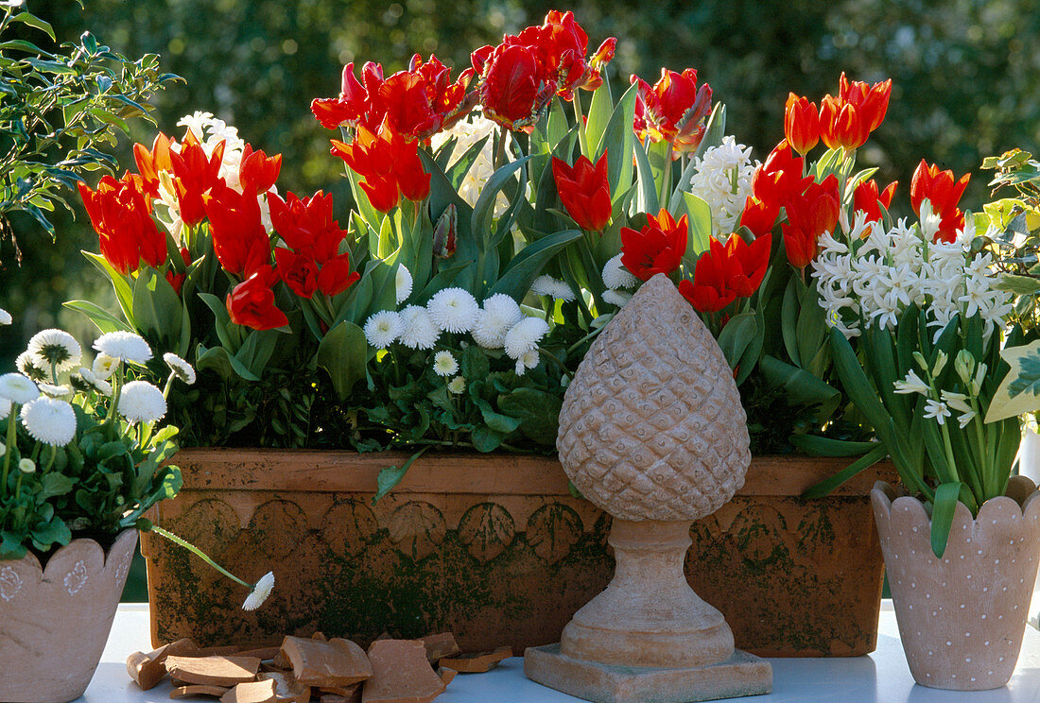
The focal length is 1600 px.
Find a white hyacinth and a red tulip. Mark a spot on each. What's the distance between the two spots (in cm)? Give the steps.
White hyacinth: pixel (904, 277), depth ≈ 120.7 cm
Red tulip: pixel (124, 223), depth ≈ 123.9 cm
Gap in the image plane ≈ 59.9 cm
Depth gap = 123.9 - 120.7 = 3.2 cm
Distance = sqrt(gap in the image plane^2 + depth gap^2) = sqrt(59.9^2 + 3.2^2) = 60.0 cm
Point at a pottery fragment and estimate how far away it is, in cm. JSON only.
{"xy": [214, 670], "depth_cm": 116.9}
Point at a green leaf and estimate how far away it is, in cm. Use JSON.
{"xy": [531, 263], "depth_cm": 132.1}
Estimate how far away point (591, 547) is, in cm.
129.3
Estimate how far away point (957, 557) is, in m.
1.177
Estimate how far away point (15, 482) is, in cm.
109.9
